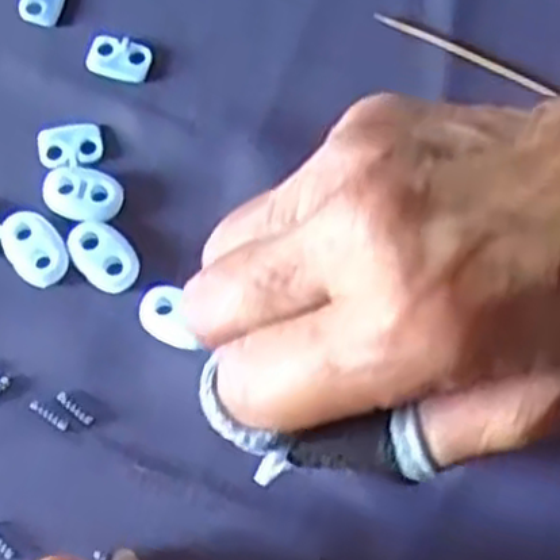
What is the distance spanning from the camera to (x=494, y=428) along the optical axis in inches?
8.26

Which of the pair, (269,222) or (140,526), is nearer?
(269,222)

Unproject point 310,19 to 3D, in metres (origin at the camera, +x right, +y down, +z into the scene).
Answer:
(0.009, -0.079, 0.296)

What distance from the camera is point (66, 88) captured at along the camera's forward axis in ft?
0.932

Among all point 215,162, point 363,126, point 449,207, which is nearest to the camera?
point 449,207

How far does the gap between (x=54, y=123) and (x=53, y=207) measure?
0.027 metres

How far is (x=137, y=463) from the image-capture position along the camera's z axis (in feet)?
0.827

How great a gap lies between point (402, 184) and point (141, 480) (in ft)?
0.362

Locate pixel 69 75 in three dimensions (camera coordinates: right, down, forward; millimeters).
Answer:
(-63, -62, 286)

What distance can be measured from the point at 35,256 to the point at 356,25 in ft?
0.398

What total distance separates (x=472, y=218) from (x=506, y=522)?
10.4cm

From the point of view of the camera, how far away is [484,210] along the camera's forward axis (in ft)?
0.630

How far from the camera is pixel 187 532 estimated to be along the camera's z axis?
0.816 ft

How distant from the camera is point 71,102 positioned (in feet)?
0.927

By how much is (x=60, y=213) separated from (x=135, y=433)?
0.220 feet

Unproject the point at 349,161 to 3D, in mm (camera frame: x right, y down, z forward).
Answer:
(15, -25, 205)

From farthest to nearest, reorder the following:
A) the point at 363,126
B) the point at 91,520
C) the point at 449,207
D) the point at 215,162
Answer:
the point at 215,162 → the point at 91,520 → the point at 363,126 → the point at 449,207

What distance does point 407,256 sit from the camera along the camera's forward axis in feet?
0.606

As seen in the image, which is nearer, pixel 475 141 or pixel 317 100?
pixel 475 141

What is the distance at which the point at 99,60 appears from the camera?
11.32 inches

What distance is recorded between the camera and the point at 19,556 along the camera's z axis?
24.2 centimetres

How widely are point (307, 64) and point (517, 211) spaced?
0.395 feet

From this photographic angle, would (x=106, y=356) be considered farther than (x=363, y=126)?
Yes
